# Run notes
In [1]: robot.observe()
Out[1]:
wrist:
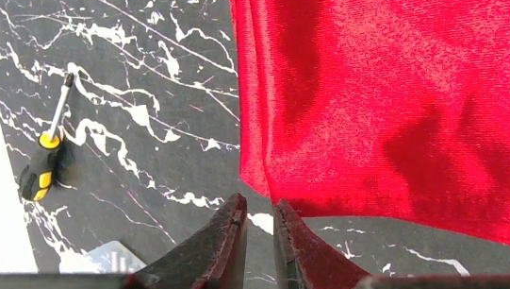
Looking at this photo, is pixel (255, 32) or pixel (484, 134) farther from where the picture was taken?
pixel (255, 32)

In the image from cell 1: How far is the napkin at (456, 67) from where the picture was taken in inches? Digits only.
4.9

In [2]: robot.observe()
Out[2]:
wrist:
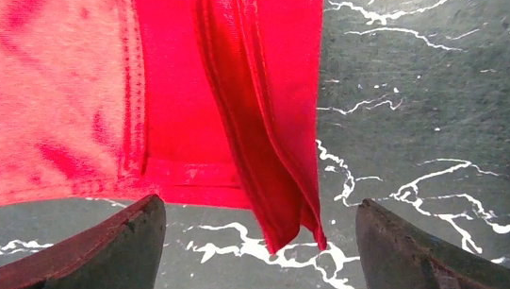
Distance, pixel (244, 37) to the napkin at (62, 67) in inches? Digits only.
3.3

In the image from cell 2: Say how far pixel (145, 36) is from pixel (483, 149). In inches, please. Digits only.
6.6

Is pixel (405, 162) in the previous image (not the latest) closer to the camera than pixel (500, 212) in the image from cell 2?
yep

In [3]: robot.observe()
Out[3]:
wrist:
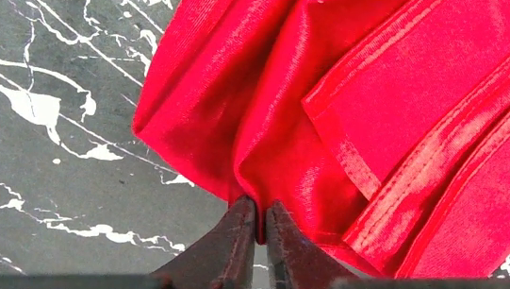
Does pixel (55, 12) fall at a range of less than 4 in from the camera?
nope

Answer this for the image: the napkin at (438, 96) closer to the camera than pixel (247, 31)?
nope

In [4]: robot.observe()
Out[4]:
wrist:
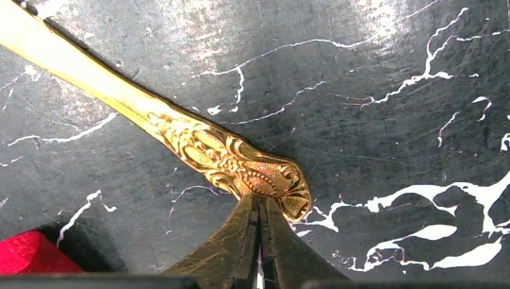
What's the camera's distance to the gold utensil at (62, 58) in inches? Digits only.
5.6

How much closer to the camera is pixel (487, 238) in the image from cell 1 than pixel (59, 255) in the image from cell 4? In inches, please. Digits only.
1.0

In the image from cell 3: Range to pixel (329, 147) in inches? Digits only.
6.1

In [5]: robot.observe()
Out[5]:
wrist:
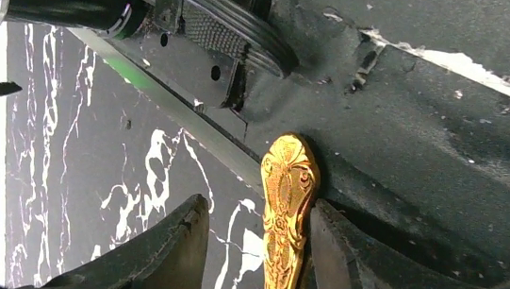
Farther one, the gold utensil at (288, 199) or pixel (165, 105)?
pixel (165, 105)

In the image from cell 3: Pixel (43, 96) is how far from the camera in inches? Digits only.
6.1

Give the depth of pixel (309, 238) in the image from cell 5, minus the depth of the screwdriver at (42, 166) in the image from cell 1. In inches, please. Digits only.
-7.6

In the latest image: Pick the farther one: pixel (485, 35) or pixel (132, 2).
pixel (132, 2)

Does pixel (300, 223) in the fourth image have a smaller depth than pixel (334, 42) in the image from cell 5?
nope

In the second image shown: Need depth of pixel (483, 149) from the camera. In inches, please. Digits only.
7.7

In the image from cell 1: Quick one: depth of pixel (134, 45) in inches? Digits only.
9.3

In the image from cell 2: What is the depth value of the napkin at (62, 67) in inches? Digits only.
7.3

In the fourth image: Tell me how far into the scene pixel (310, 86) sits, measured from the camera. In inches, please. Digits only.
5.6

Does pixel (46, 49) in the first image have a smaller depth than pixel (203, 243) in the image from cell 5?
nope

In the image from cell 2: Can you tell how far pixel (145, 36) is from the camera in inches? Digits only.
6.9

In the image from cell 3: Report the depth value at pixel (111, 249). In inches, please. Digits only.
7.3

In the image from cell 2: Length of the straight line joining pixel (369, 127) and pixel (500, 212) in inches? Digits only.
3.5

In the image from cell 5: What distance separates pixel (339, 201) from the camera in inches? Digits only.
5.5

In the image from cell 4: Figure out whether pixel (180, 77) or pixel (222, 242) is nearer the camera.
pixel (222, 242)

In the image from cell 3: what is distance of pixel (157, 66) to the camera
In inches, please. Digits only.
5.7

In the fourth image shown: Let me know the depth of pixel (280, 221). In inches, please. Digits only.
4.5

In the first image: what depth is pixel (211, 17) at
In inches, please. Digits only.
7.5

